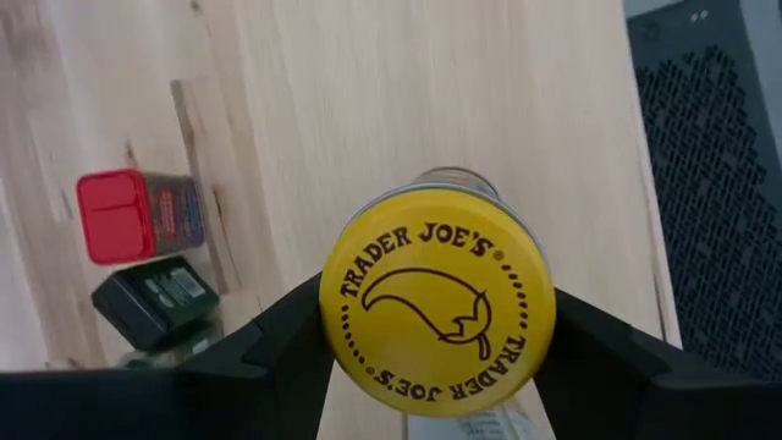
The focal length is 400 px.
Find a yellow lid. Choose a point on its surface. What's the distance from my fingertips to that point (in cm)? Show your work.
Where the fingertips would meet: pixel (431, 291), depth ≈ 10.9 cm
Yellow lid: pixel (438, 289), depth ≈ 7.7 cm
Forward = object depth − fingertip depth = 7.7 − 10.9 = -3.2 cm
Right of the fingertips ≈ -0.2 cm
Down from the fingertips ≈ -0.6 cm
Total distance = √(forward² + right² + down²) = √((-3.2)² + (-0.2)² + (-0.6)²) = 3.3 cm
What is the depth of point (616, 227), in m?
0.206
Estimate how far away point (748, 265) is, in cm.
53.1
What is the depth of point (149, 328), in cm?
28.0
